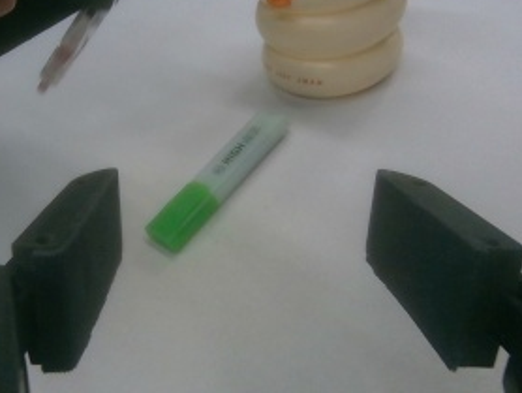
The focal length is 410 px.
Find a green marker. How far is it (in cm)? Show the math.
Position in the image: (198, 200)
Opposite edges: (205, 167), (231, 191)
Size in the image = √((231 - 205)² + (191 - 167)²) = 35 px
Real size ≈ 2.2 cm
Distance from the camera = focal length × real size / size in the image = 410 × 2.2 / 35 = 25.8 cm
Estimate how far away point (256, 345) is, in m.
0.183
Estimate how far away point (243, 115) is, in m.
0.306
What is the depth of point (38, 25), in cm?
55.4
